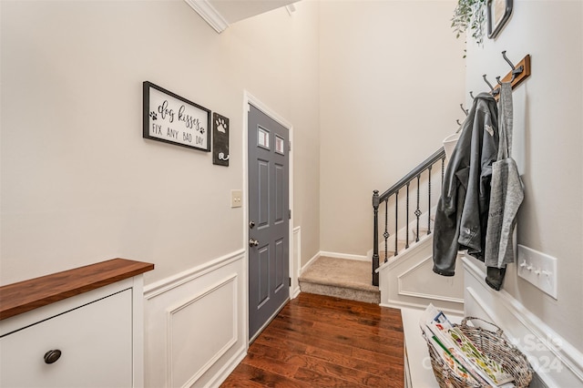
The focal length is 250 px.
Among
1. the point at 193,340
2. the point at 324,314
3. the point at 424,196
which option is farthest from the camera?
the point at 424,196

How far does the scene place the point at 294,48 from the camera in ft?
9.88

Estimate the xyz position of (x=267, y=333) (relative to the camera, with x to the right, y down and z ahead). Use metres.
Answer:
(-0.22, 1.27, 2.22)

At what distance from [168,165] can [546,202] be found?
1.55 m

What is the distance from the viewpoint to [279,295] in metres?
2.58

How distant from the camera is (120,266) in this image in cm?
91

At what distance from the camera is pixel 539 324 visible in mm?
784

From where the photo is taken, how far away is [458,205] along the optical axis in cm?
113

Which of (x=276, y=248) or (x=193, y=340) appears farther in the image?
(x=276, y=248)

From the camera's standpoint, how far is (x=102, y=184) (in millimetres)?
991

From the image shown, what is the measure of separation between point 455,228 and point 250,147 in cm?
151

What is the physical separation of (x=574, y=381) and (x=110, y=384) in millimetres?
1333

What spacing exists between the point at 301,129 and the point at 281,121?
2.32ft

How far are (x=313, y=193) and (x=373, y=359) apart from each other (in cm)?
232

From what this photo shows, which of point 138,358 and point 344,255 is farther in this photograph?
point 344,255

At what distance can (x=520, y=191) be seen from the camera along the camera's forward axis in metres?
0.85

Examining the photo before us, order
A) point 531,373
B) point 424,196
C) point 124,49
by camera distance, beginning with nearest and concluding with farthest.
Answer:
point 531,373, point 124,49, point 424,196

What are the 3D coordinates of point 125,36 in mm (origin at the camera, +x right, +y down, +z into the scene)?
(-722, -683, 1064)

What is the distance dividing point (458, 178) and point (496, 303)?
566mm

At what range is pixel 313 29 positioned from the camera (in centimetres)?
378

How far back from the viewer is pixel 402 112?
3.69 meters

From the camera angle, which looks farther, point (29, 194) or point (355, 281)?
point (355, 281)

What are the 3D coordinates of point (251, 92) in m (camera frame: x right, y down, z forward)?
(-0.33, -0.84, 2.04)
